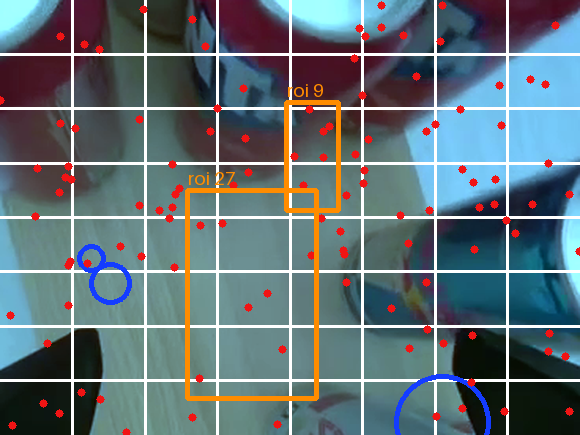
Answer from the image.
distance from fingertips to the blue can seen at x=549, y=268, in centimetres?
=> 7
